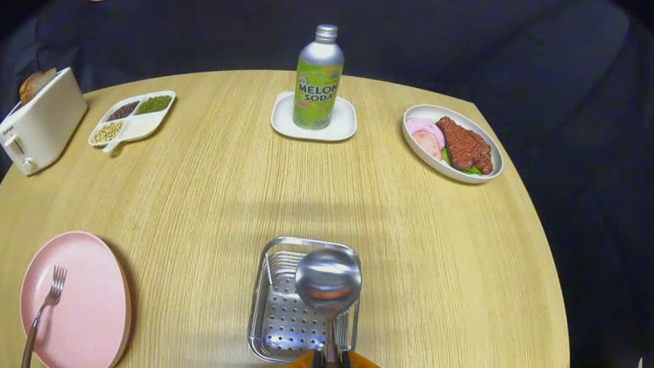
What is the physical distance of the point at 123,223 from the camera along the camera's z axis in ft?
0.98

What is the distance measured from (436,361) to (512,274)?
187 mm

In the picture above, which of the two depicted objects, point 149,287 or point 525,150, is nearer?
point 149,287

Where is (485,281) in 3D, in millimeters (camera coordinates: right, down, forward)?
(208, 134, 300)

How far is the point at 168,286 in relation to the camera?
254mm

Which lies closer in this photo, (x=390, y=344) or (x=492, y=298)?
(x=390, y=344)

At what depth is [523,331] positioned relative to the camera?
0.25m

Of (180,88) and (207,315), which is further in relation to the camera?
(180,88)

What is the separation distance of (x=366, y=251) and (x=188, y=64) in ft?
2.37

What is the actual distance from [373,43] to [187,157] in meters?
0.50

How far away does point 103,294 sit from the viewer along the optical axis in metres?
0.22

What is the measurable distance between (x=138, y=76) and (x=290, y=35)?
18.65 inches

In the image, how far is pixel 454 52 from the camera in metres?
0.57

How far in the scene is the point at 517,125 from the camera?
2.192 ft

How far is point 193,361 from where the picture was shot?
0.20m

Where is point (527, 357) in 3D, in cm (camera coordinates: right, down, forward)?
(27.1, 24.0, 22.6)

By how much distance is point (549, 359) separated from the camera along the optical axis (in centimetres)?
22.0
